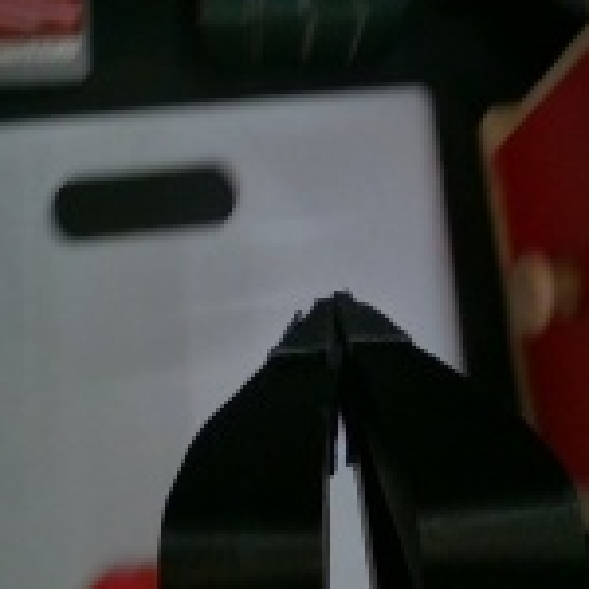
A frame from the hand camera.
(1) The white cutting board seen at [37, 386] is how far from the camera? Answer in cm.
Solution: The camera sees the white cutting board seen at [37, 386] at a depth of 25.3 centimetres.
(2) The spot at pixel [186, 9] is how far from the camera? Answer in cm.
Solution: The estimated depth of the spot at pixel [186, 9] from the camera is 29.8 centimetres.
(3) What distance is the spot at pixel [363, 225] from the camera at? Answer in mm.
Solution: The spot at pixel [363, 225] appears at a camera distance of 282 millimetres.
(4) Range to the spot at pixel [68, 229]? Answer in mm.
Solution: The spot at pixel [68, 229] has a depth from the camera of 270 millimetres.
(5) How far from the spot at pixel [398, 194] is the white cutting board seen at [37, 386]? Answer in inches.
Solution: The white cutting board seen at [37, 386] and the spot at pixel [398, 194] sit about 6.7 inches from each other.
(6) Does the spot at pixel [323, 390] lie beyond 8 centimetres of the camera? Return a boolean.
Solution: true
